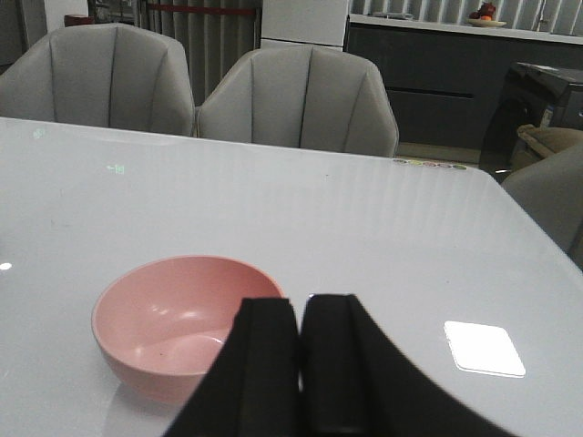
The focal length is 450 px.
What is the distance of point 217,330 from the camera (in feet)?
1.224

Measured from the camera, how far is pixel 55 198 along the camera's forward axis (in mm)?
595

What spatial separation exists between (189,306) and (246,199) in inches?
11.12

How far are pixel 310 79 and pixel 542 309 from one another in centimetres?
82.5

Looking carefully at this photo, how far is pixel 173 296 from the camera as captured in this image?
374 mm

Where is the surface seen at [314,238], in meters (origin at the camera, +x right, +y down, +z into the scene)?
(0.032, 0.039, 0.557)

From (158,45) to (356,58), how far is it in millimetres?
498

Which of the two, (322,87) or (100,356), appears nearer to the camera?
(100,356)

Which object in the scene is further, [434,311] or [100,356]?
[434,311]

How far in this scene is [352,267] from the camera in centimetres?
50.5

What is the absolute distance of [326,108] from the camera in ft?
3.676

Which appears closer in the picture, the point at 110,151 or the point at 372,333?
the point at 372,333

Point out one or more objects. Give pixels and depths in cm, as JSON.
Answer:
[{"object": "pink bowl", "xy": [183, 322], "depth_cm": 37.3}]

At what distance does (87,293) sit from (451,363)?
1.080 feet

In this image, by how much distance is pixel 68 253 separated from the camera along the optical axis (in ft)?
1.563

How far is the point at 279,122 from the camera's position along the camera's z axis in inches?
45.05

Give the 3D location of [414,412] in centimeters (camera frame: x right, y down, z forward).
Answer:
(1.9, 3.1, 6.9)

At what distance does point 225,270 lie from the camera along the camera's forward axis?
0.384 meters
